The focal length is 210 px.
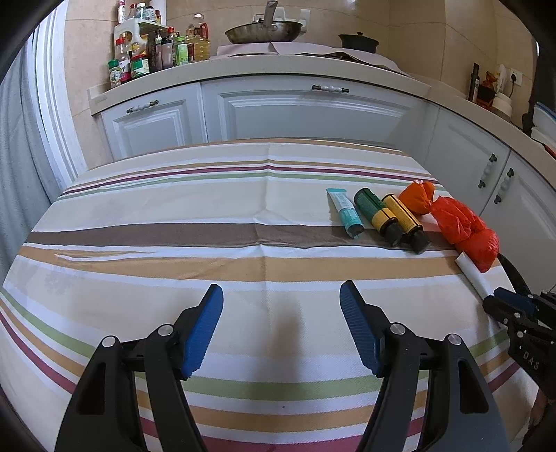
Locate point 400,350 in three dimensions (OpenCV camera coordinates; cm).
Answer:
(4.4, 4.3, 6.0)

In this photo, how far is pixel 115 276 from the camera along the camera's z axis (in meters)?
0.150

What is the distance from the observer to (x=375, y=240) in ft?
0.622

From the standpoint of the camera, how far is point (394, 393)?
0.043 metres

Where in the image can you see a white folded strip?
(471, 276)

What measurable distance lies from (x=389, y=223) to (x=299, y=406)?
168mm

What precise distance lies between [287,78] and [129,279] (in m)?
0.628

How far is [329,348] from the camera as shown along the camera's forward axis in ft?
0.395

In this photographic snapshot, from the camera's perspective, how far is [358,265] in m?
0.168

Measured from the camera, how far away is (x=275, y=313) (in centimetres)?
13.9

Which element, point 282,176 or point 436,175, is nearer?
point 282,176

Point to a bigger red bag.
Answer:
[469,229]

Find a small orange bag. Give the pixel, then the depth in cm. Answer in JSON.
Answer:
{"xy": [417, 198], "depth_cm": 20.0}

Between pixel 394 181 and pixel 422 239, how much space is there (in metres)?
0.138

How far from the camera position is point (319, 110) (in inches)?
23.24

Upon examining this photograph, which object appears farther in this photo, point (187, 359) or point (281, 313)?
point (281, 313)

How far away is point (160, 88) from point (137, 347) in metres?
0.692

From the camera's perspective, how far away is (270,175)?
27.1cm

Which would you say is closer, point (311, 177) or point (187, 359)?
point (187, 359)

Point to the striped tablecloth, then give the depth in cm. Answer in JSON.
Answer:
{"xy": [174, 243], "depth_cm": 18.2}

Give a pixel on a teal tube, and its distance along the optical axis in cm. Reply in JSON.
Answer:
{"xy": [346, 212], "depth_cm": 19.9}

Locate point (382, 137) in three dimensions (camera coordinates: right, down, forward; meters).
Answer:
(0.376, -0.356, 0.669)
